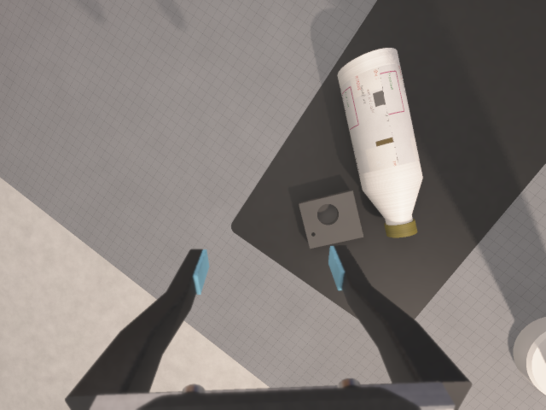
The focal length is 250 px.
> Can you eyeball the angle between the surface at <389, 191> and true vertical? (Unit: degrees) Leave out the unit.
56
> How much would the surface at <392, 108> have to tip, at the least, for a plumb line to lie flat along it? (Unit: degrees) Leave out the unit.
78
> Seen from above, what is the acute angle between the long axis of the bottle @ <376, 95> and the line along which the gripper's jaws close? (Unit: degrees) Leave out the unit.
78
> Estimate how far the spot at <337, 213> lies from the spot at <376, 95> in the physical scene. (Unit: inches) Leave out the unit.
5.2
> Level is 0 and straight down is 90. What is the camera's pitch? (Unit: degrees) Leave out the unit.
81
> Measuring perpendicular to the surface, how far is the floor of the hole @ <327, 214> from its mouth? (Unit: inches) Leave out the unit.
0.5
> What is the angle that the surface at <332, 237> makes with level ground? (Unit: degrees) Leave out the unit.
0
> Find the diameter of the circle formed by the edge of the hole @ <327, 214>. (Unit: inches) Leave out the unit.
1.0
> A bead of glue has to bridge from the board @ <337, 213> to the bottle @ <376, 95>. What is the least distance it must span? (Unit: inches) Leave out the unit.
0.4
